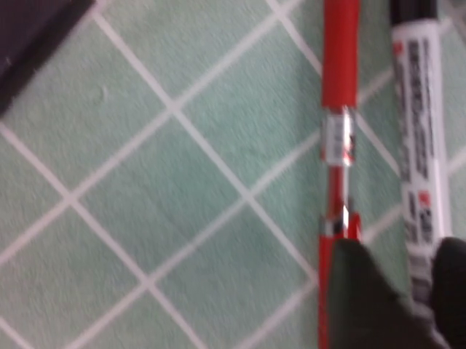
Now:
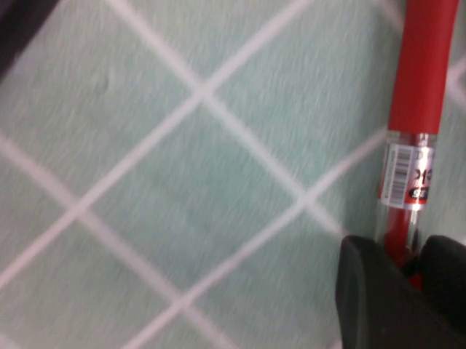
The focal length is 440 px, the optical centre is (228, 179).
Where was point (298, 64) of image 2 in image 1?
[243, 91]
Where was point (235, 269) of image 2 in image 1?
[193, 251]
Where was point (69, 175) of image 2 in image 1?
[66, 171]
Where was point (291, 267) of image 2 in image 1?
[238, 251]
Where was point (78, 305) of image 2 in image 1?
[64, 279]
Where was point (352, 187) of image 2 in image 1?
[285, 186]
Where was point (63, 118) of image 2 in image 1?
[65, 126]
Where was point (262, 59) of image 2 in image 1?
[216, 87]
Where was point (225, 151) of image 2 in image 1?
[187, 155]
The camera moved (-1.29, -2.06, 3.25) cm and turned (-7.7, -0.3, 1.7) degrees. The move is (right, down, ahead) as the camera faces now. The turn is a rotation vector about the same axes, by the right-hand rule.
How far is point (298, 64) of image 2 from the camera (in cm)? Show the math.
Same point in image 1: (243, 91)
Lens distortion: small
Without the rotation = (243, 91) rotated by (7.7, 0.3, -1.7) degrees = (242, 27)
Parallax in x = 242 − 298 = -56 px
Pixels from centre = 242 − 228 = 14 px
Depth = (focal length × move right − pixels from centre × move ahead) / parallax = (440 × (-1.29) − 14 × 3.25) / (-56) = (-567.6 − 45.5) / (-56) = -613.1 / (-56) = 10.9 cm
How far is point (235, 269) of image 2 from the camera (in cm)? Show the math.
Same point in image 1: (193, 251)
Lens distortion: small
Without the rotation = (193, 251) rotated by (7.7, 0.3, -1.7) degrees = (197, 192)
Parallax in y = 192 − 269 = -77 px
Pixels from centre = 192 − 179 = 13 px
Depth = (focal length × move down − pixels from centre × move ahead) / parallax = (440 × (-2.06) − 13 × 3.25) / (-77) = (-906.4 − 42.25) / (-77) = -948.65 / (-77) = 12.3 cm
